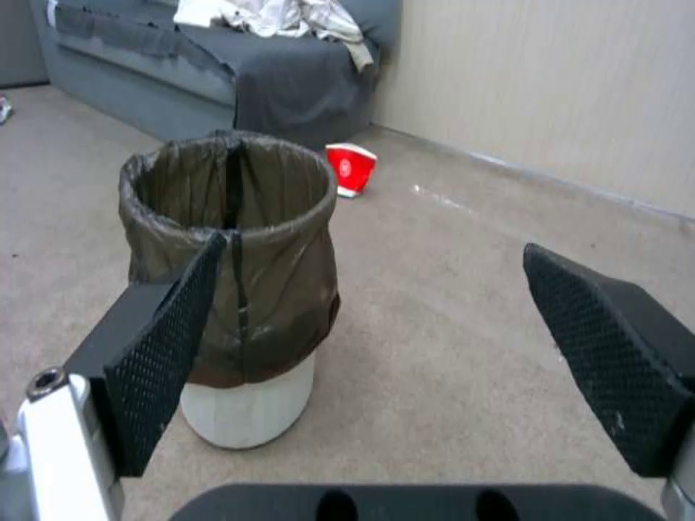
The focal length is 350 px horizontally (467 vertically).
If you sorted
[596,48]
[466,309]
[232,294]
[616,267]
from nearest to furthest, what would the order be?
[232,294] < [466,309] < [616,267] < [596,48]

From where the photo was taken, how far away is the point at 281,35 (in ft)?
4.008

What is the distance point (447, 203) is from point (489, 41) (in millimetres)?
565

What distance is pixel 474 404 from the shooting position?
0.548m

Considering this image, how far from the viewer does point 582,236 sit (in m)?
1.011

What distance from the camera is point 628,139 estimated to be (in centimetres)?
118.6

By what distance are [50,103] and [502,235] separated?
1.799 meters

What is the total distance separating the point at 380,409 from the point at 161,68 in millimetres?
1052

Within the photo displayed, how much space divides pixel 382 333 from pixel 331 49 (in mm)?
857

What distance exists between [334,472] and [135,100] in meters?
1.292

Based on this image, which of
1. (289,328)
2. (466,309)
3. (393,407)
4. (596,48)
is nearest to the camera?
(289,328)

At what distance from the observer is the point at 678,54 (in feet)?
3.504

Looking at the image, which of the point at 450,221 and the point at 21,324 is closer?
the point at 21,324

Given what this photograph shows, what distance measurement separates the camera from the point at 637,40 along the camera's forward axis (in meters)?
1.101

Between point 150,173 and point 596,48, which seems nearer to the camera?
point 150,173

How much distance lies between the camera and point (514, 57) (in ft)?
4.183

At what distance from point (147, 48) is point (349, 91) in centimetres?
66.7

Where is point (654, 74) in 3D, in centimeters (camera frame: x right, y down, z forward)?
(96.0, -45.0, 110.7)

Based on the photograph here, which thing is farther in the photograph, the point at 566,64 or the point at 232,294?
the point at 566,64

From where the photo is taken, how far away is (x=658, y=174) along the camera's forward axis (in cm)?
117.4

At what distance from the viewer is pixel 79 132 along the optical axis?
123.4 centimetres

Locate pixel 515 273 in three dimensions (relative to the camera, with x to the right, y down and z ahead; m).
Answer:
(0.392, 0.018, 0.839)

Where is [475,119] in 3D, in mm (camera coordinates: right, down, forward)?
(500, -432, 1406)
